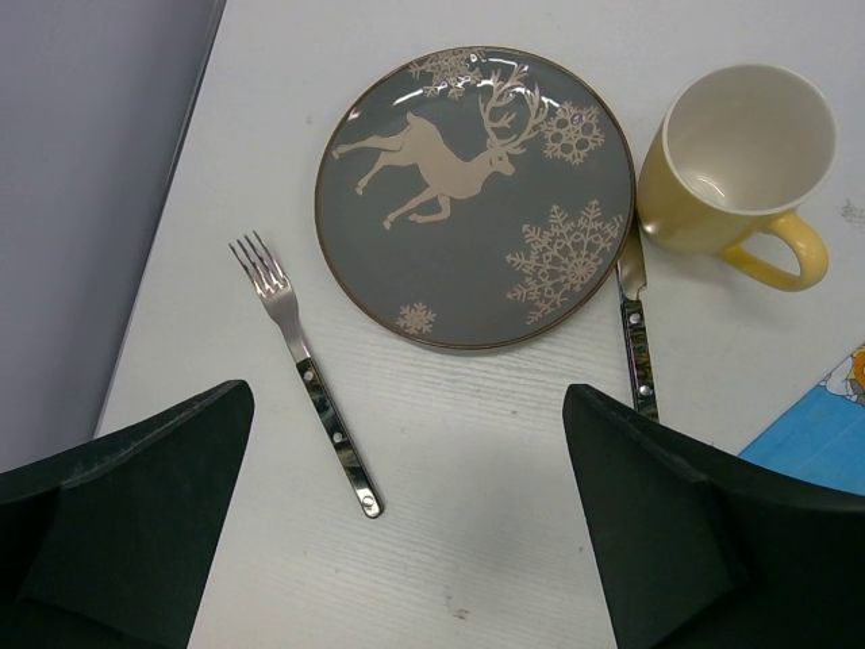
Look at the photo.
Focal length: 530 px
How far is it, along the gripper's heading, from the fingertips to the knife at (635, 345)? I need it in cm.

12.5

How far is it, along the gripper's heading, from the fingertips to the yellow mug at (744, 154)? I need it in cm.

18.5

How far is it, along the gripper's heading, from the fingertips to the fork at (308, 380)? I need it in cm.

12.2

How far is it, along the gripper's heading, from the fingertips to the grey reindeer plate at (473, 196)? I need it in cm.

22.4

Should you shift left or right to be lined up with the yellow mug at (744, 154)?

right

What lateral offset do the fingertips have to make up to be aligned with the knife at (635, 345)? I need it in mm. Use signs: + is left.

-137

